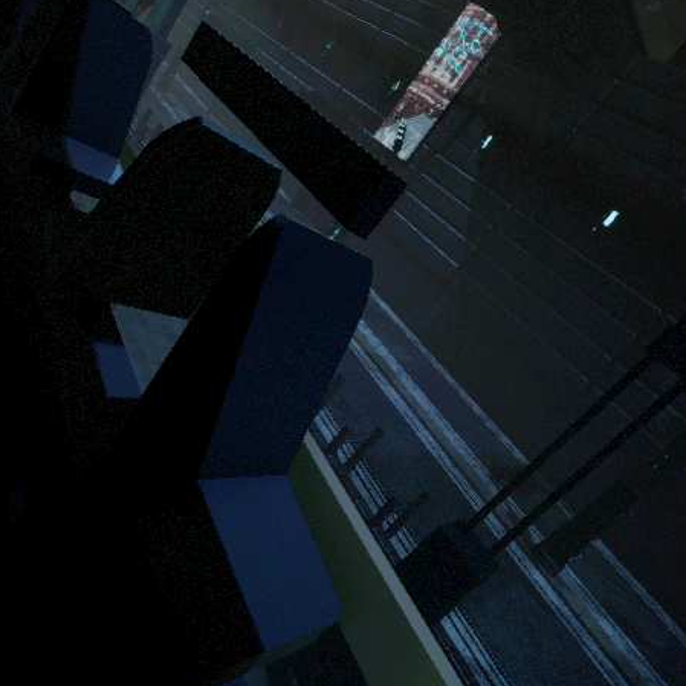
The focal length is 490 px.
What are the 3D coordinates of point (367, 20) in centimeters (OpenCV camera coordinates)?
(121, -1623, 2349)

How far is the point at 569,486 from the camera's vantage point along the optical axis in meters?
3.85

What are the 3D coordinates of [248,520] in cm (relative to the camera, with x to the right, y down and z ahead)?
(-24, 44, 125)

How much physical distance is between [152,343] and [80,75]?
20.0ft

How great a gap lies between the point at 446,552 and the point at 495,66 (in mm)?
19748

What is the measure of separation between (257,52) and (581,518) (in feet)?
99.2

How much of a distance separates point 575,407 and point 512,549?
6478 millimetres

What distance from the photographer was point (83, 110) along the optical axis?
2402 millimetres

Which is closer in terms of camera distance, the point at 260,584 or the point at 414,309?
the point at 260,584

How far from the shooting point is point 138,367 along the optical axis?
7292mm

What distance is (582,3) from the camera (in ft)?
45.4

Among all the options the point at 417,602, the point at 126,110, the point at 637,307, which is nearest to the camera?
the point at 126,110

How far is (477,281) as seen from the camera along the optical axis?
17.8 metres

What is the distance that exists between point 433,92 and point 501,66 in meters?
3.10

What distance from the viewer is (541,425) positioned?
52.2 ft

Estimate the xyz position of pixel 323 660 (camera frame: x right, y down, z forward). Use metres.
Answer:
(-0.19, 2.91, 4.74)

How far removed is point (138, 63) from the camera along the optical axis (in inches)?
96.5

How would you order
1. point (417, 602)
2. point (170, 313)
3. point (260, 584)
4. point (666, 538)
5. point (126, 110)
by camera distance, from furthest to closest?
1. point (666, 538)
2. point (417, 602)
3. point (126, 110)
4. point (170, 313)
5. point (260, 584)

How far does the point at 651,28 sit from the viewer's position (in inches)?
1012

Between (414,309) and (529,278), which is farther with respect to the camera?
(414,309)

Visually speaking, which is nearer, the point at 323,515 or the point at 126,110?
the point at 323,515

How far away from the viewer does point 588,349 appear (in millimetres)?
15146

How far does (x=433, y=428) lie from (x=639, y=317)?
7159 millimetres
